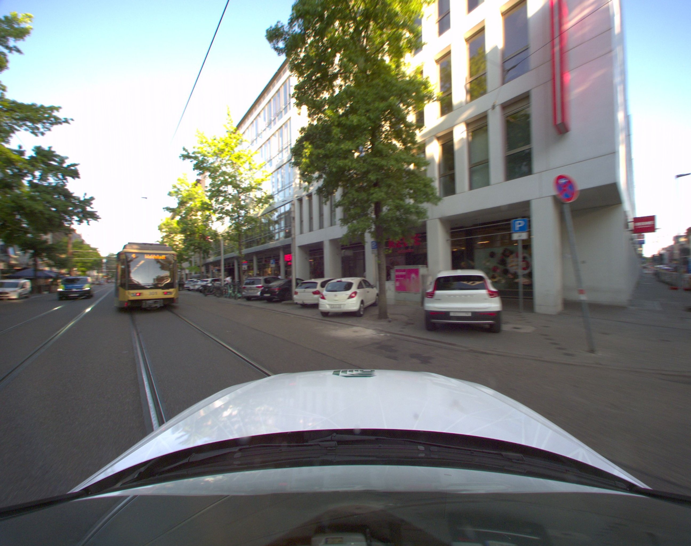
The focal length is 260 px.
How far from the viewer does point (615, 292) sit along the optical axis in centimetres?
973

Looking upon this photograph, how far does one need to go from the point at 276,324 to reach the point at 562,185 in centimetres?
818

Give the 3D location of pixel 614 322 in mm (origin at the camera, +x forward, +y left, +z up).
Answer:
(7058, -7212, -1367)

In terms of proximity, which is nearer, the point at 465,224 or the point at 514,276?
the point at 514,276

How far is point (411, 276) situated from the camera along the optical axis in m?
11.6

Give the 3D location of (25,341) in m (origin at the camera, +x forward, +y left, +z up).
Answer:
(6.78, 8.51, -1.81)

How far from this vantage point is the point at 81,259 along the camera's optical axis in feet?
186

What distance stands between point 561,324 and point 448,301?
3.37 m

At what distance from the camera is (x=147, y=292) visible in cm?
1164

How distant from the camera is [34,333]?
310 inches

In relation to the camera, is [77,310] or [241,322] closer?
[241,322]

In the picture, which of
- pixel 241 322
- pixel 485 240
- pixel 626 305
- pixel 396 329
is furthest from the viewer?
pixel 485 240

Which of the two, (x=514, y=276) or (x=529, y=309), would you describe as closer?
(x=529, y=309)

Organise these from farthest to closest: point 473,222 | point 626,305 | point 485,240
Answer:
1. point 485,240
2. point 473,222
3. point 626,305

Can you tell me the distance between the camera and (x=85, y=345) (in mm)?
6211

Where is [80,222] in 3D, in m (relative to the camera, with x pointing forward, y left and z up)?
(24.67, 25.70, 4.58)

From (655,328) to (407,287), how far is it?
7.31m

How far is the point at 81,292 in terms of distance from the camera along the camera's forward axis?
22148 mm

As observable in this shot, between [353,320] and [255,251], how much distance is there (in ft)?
68.8

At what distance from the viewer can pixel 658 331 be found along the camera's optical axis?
6.14m

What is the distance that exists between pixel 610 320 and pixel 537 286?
1.94 m

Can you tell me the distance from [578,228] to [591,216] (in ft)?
1.77

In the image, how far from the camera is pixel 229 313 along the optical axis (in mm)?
11310
